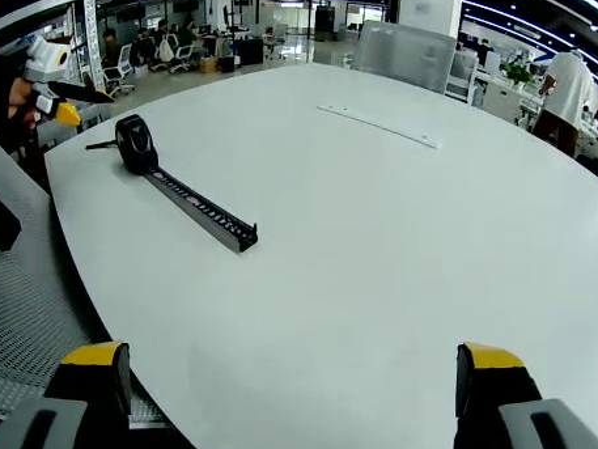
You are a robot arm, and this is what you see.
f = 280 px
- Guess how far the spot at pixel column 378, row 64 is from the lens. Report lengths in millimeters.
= 1079
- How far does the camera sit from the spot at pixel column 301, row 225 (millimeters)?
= 315
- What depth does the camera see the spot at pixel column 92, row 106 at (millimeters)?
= 875
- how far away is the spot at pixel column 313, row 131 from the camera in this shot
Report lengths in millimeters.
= 519
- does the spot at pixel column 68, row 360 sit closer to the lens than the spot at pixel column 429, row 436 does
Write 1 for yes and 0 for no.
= 1
